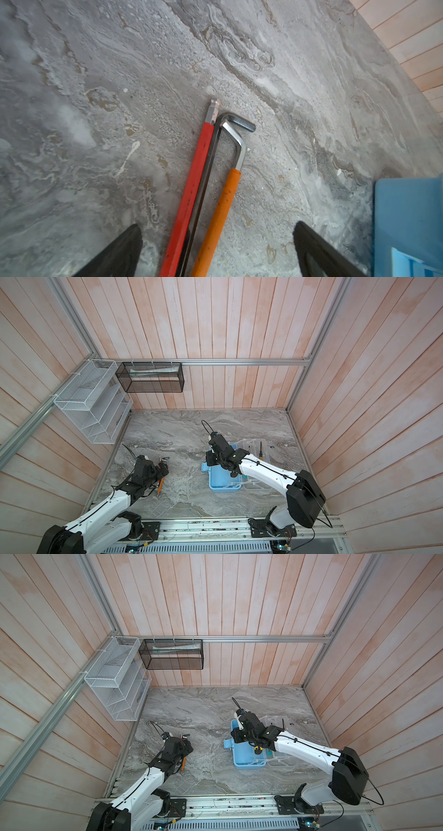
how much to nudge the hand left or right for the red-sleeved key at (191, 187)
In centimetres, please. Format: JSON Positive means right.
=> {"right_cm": -2.0}
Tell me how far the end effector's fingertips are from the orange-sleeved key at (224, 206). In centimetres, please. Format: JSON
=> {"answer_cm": 4.3}
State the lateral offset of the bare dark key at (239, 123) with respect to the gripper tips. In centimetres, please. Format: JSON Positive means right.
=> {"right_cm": 2.5}
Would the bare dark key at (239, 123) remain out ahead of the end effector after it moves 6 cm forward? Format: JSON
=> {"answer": true}
